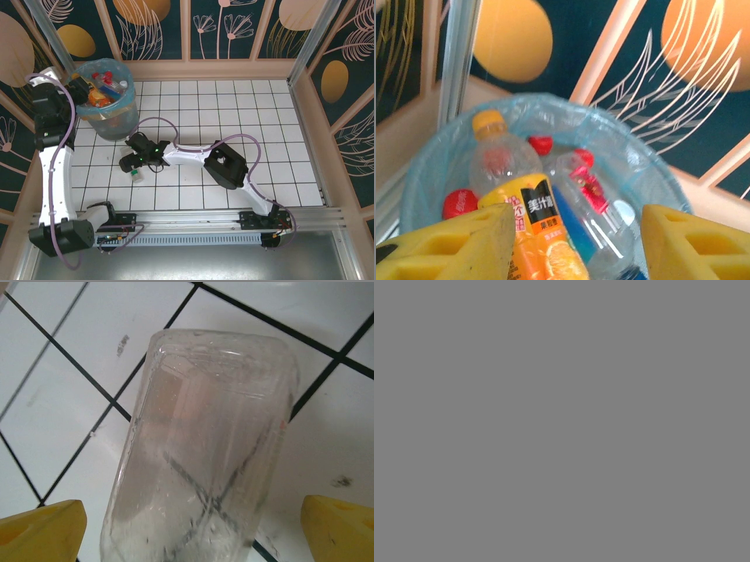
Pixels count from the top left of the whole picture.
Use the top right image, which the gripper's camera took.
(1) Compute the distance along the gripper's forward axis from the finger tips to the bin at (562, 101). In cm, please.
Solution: Looking down the gripper's axis, the fingertips are behind the bin at (562, 101) by 23.0 cm.
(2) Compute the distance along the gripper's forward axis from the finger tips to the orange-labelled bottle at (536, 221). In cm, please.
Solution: Looking down the gripper's axis, the fingertips are behind the orange-labelled bottle at (536, 221) by 7.4 cm.
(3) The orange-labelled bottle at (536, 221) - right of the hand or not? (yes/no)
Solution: no
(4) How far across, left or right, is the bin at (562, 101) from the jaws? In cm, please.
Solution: The lateral offset of the bin at (562, 101) from the gripper fingertips is 1.6 cm to the left.
